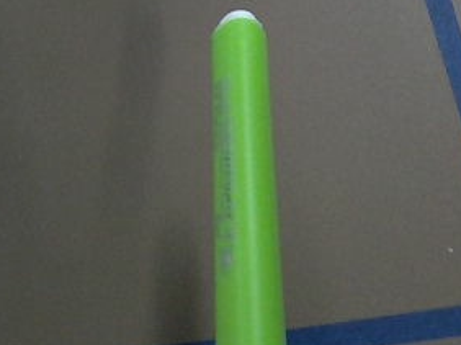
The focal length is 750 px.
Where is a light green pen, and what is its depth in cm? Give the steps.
Position in the image: (250, 316)
Endpoints: (215, 236), (278, 232)
Size in pixels = sqrt((278 - 215)^2 + (236 - 232)^2) = 63 px
Actual size: about 1.4 cm
Depth = focal length * actual size / size in pixels = 750 * 1.4 / 63 = 16.7 cm
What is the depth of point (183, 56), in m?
0.31
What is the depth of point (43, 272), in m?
0.29
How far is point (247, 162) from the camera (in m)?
0.18
